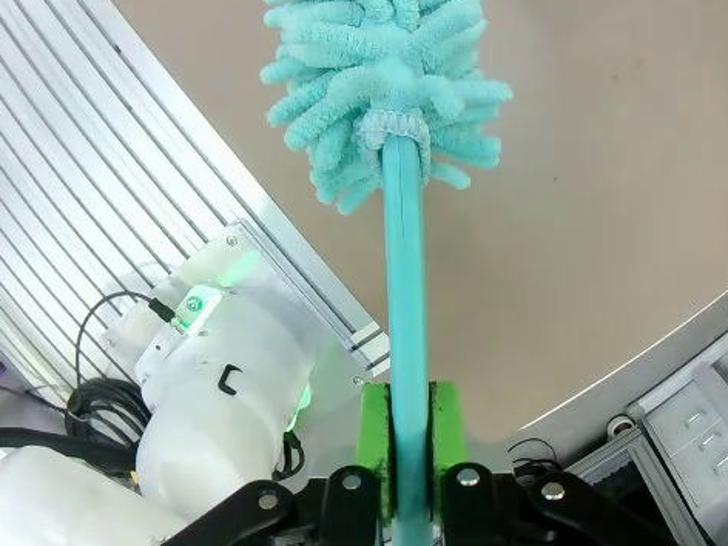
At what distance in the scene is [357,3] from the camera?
0.136m

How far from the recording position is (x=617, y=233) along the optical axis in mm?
413

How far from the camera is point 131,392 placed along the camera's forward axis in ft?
2.099

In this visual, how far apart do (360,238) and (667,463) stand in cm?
132.3

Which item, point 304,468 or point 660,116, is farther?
point 304,468

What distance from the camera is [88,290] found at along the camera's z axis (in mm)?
604

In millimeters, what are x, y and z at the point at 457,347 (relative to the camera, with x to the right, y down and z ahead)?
(77, 62, 456)

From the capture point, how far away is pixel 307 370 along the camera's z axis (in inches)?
22.87

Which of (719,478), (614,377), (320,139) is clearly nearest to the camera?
(320,139)

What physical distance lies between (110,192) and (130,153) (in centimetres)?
5.1

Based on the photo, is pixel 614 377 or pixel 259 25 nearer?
pixel 259 25

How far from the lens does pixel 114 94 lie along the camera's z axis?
1.702 ft

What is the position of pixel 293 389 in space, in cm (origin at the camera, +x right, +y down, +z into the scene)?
(-6.8, 11.3, 52.8)

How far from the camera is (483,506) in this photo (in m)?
0.094

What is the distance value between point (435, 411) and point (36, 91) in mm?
589

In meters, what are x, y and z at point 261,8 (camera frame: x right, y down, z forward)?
(-0.074, -0.187, 0.360)

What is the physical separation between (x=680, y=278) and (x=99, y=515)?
0.473 m

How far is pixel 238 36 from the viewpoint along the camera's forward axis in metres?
0.368

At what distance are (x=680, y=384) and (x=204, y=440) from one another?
1500 mm

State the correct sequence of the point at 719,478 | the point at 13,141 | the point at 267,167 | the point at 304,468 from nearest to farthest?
the point at 267,167
the point at 13,141
the point at 304,468
the point at 719,478

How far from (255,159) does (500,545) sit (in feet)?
1.178

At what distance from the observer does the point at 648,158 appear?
38.9cm

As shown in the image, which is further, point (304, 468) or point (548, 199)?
point (304, 468)
